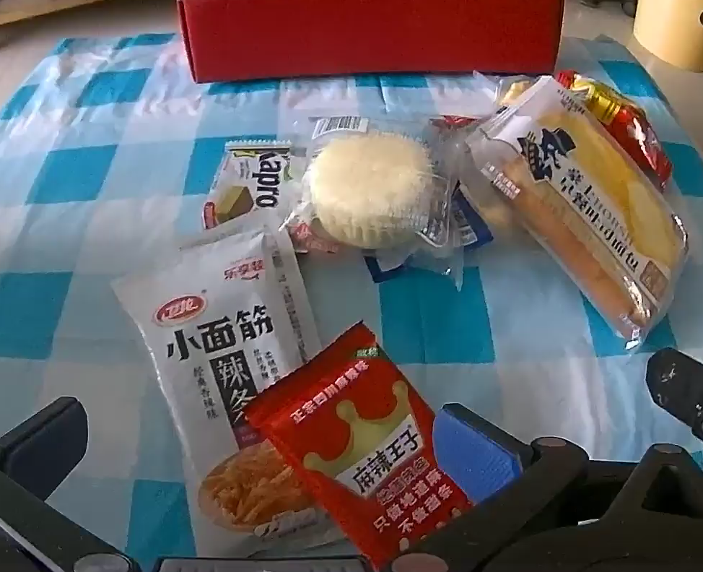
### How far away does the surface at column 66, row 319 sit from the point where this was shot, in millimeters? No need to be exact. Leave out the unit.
259

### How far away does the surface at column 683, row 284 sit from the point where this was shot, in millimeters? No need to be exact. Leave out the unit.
283

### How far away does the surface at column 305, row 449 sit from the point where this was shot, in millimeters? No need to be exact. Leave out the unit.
197

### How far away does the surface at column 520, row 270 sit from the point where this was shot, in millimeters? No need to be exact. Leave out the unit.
286

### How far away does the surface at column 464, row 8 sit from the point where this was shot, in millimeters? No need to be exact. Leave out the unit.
351

